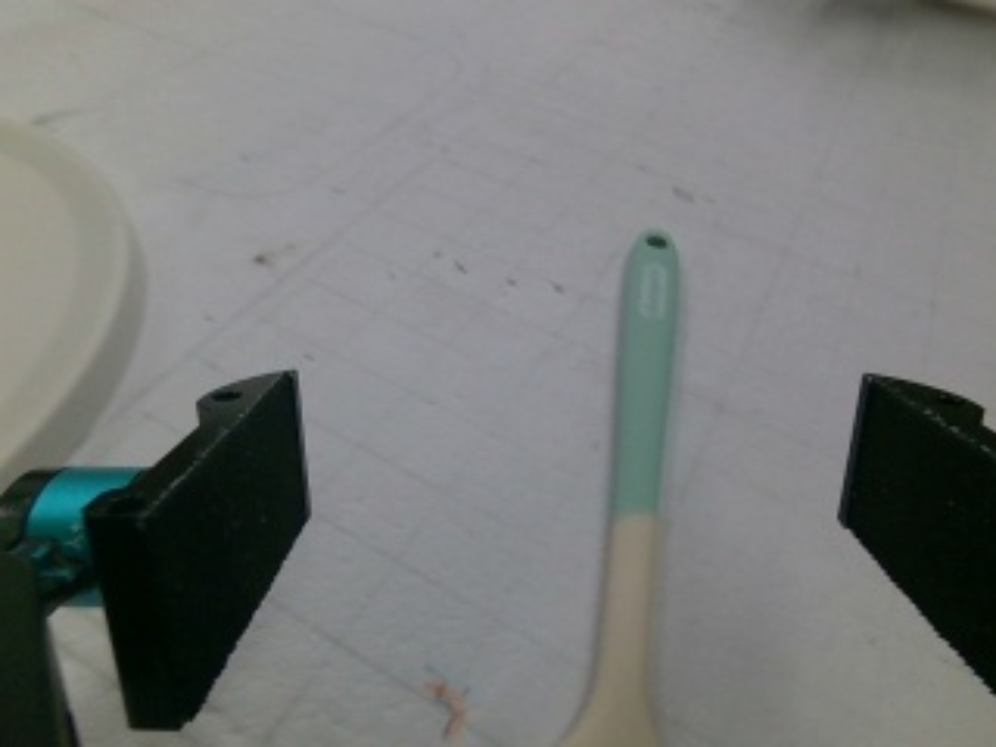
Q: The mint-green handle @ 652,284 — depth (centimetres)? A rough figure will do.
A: approximately 20 cm
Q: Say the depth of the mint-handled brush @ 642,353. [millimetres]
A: approximately 181 mm
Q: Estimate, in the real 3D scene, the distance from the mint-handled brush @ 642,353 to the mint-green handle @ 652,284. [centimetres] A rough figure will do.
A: approximately 3 cm
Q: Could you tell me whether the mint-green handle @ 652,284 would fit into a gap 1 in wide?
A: yes
